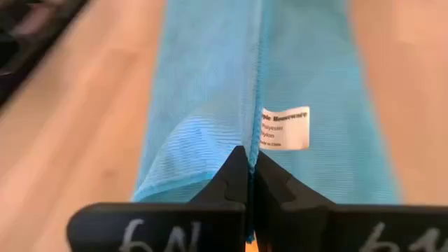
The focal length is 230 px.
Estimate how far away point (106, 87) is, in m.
0.225
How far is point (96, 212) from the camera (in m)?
0.034
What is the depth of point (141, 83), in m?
0.229
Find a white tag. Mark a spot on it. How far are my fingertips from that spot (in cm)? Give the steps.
Where the fingertips would meet: at (245, 165), depth ≈ 10.9 cm
White tag: at (285, 127), depth ≈ 21.8 cm
Ahead = object depth - fingertip depth = 21.8 - 10.9 = 10.9 cm
Right of the fingertips ≈ 4.8 cm
Down from the fingertips ≈ -1.7 cm
Distance = √(ahead² + right² + down²) = √(10.9² + 4.8² + (-1.7)²) = 12.0 cm
